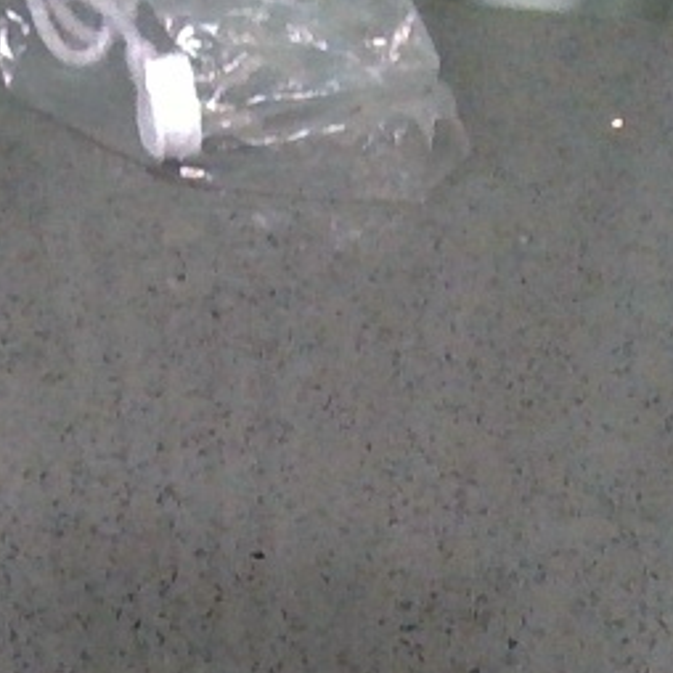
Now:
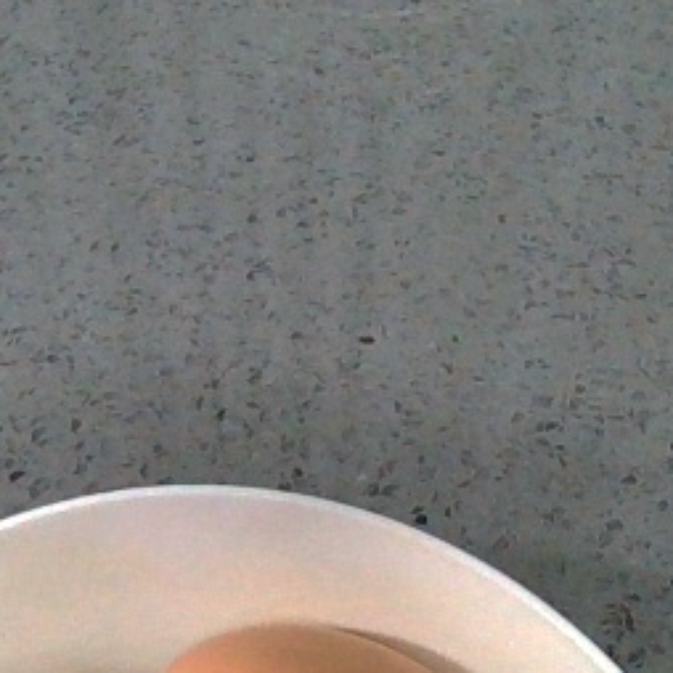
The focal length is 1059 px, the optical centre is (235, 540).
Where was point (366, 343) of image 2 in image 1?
[258, 558]
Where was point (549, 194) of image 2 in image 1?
[407, 423]
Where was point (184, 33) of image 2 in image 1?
[99, 279]
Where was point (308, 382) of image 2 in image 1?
[210, 594]
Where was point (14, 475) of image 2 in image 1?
out of view
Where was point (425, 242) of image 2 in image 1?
[305, 467]
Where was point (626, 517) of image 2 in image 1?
out of view
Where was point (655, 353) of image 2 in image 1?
[494, 561]
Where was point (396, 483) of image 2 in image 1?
out of view
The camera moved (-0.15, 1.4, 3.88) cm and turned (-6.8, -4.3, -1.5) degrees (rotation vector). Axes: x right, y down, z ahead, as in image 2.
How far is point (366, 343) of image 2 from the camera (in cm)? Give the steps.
Match in image 1: (258, 558)
Lens distortion: small
Without the rotation = (258, 558) rotated by (6.8, 4.3, 1.5) degrees = (339, 433)
Disparity in y = 433 − 343 = 90 px
Pixels from centre = 433 − 540 = -107 px
Depth = (focal length × move down − pixels from centre × move ahead) / disparity = (1059 × 1.4 − (-107) × 3.88) / 90 = (1482.6 − (-415.16)) / 90 = 1897.76 / 90 = 21.1 cm
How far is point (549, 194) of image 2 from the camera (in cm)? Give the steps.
Match in image 1: (407, 423)
Lens distortion: small
Without the rotation = (407, 423) rotated by (6.8, 4.3, 1.5) degrees = (499, 296)
Disparity in y = 296 − 194 = 102 px
Pixels from centre = 296 − 540 = -244 px
Depth = (focal length × move down − pixels from centre × move ahead) / disparity = (1059 × 1.4 − (-244) × 3.88) / 102 = (1482.6 − (-946.72)) / 102 = 2429.32 / 102 = 23.8 cm
